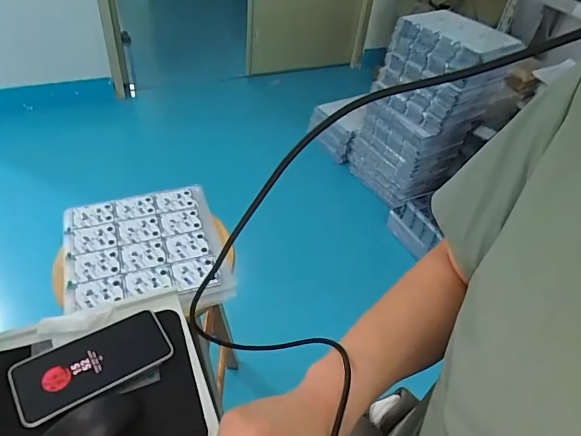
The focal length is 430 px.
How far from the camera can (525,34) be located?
2.027 meters

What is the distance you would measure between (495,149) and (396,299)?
17.8 centimetres

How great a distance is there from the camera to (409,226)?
1604mm

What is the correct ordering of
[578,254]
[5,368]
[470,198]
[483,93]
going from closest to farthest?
1. [578,254]
2. [470,198]
3. [5,368]
4. [483,93]

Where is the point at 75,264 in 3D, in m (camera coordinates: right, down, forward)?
(-0.342, 0.074, 0.685)

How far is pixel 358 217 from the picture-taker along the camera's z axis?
1.920 m

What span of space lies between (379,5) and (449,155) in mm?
1079

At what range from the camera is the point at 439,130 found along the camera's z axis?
1.473 m

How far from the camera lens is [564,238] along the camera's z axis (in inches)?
10.20

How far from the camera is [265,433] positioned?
309 mm

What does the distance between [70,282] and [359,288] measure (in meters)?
1.423

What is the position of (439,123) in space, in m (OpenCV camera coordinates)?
(0.502, -0.318, 1.451)

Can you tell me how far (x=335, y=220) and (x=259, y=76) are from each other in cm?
132.7

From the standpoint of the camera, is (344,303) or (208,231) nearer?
(208,231)

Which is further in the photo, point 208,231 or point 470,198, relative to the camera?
point 208,231

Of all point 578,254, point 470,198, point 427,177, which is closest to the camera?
point 578,254

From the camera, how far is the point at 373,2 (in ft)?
7.074

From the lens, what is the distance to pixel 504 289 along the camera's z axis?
0.279m

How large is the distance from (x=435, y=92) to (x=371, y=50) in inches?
57.46

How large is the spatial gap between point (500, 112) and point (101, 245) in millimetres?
1417

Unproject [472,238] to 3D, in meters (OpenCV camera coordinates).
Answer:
(0.176, 0.020, 0.416)

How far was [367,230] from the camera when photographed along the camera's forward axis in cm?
194.5

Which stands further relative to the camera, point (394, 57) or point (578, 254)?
point (394, 57)
